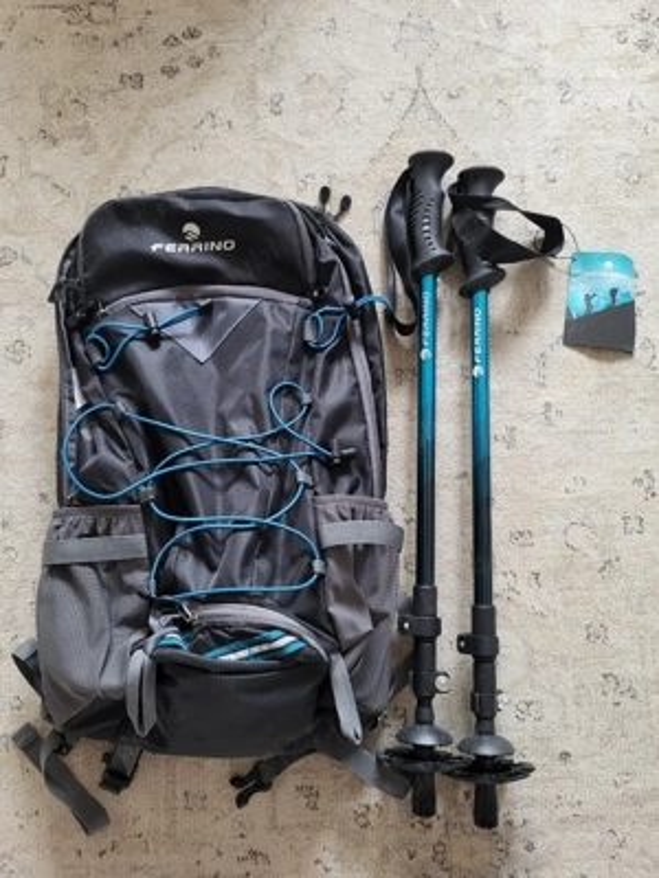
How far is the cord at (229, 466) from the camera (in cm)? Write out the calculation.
Opposite edges: (58, 443), (384, 443)
True span ≈ 28.3 cm
Span in the image = 384 - 58 = 326 px
Focal length ≈ 660 px
Depth = focal length * true span / span in the image = 660 * 28.3 / 326 = 57.3 cm
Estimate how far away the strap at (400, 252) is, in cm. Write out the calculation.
Opposite edges: (401, 172), (407, 336)
True span ≈ 17.3 cm
Span in the image = sqrt((407 - 401)^2 + (336 - 172)^2) = 164 px
Depth = focal length * true span / span in the image = 660 * 17.3 / 164 = 69.6 cm
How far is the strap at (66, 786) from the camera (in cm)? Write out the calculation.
Opposite edges: (27, 723), (104, 828)
True span ≈ 12.2 cm
Span in the image = sqrt((104 - 27)^2 + (828 - 723)^2) = 130 px
Depth = focal length * true span / span in the image = 660 * 12.2 / 130 = 61.9 cm
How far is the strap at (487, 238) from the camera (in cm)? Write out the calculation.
Opposite edges: (451, 210), (561, 250)
True span ≈ 12.2 cm
Span in the image = sqrt((561 - 451)^2 + (250 - 210)^2) = 117 px
Depth = focal length * true span / span in the image = 660 * 12.2 / 117 = 68.8 cm
